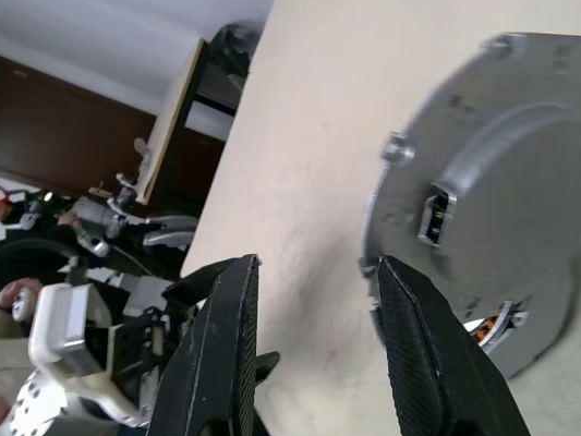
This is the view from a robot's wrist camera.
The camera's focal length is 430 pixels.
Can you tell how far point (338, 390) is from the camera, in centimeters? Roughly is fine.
I'd say 26 centimeters.
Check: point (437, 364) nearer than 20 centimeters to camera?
Yep.
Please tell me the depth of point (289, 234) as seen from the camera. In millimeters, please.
386 millimeters or so.
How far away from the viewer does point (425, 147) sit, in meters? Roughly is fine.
0.09 meters.
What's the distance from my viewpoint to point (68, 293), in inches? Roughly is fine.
I'd estimate 9 inches.
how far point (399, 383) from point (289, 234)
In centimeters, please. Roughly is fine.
Just about 31 centimeters.
